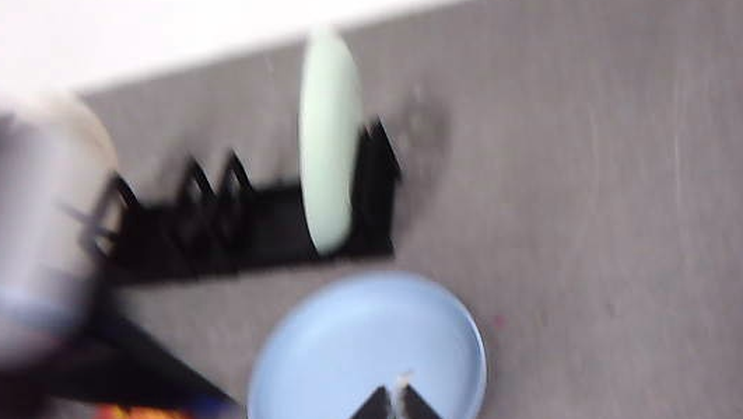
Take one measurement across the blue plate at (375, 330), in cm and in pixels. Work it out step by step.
Real size ≈ 19.8 cm
Edges: (249, 395), (480, 338)
Apparent size = √((480 − 249)² + (395 − 338)²) = 238 px
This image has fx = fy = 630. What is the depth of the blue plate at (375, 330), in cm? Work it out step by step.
Distance = focal length × real size / apparent size = 630 × 19.8 / 238 = 52.4 cm
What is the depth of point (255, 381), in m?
0.53
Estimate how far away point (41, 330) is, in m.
0.21
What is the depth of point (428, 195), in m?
0.63
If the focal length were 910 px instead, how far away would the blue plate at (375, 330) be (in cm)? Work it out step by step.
Distance = focal length × real size / apparent size = 910 × 19.8 / 238 = 75.7 cm
